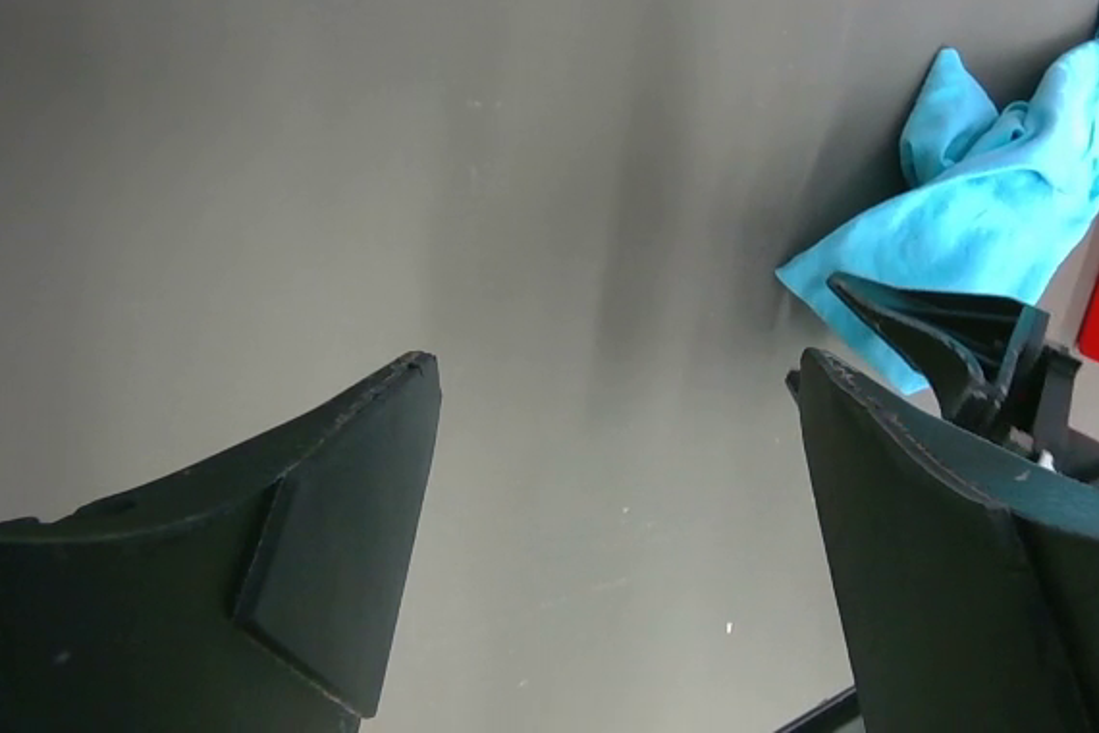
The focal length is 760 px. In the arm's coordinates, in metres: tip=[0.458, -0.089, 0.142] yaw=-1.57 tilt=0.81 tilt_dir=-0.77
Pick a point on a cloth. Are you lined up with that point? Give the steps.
Cloth: pixel (1011, 184)
Spot straight below the gripper: (397, 234)
Error right in the picture ≈ 0.278 m
Error up in the picture ≈ -0.011 m (as if seen from straight overhead; perspective puts the point's pixel above the landing spot)
Picture right, in the arm's axes = (cos(yaw), sin(yaw)) = (cos(-1.57), sin(-1.57)) = (0.001, -1.000)
Picture up, in the arm's axes = (-sin(yaw), cos(yaw)) = (1.000, 0.001)
Move = error right × picture right + error up × picture up = 0.278 × (0.001, -1.000) + (-0.011) × (1.000, 0.001) = (-0.011, -0.278) m
Target = tip + move = (0.458, -0.089) + (-0.011, -0.278) = (0.447, -0.367) m
Distance to move = √((-0.011)² + (-0.278)²) = 0.278 m
Lined up (within 0.02 m)? 0.278 ≥ 0.02, so no
